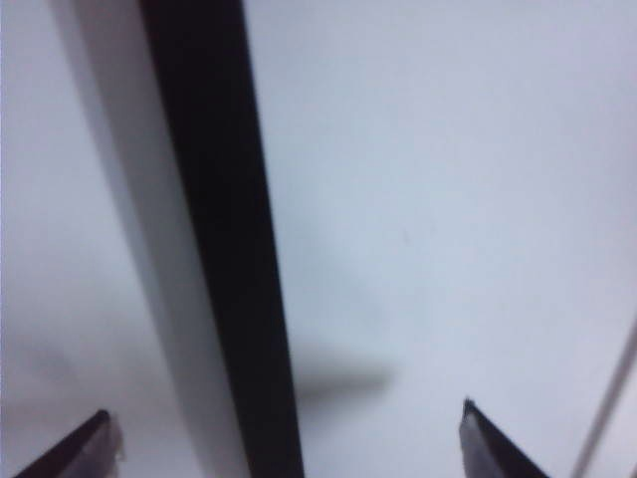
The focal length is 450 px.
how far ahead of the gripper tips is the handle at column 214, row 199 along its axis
1.9 cm
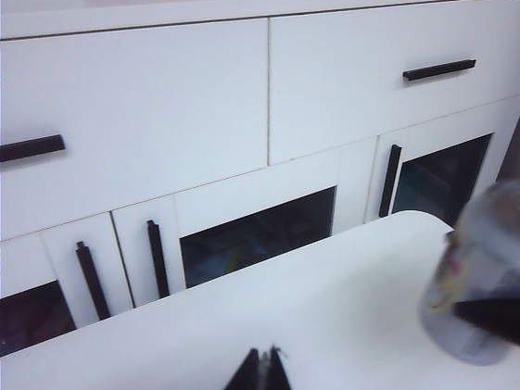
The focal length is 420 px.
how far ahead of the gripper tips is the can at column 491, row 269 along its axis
11.7 cm
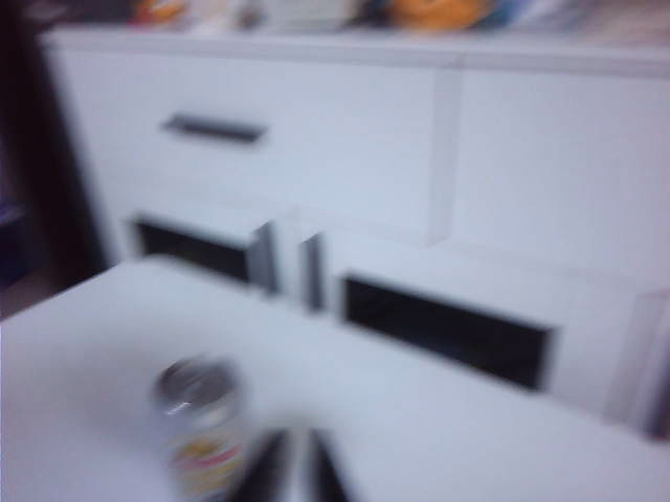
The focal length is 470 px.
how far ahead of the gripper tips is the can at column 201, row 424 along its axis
14.2 cm
